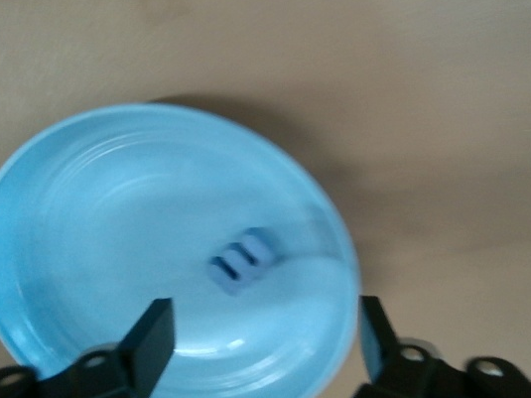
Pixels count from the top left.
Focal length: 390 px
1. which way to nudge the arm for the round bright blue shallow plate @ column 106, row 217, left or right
left
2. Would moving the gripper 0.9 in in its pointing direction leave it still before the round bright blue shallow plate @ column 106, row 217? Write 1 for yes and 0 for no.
1
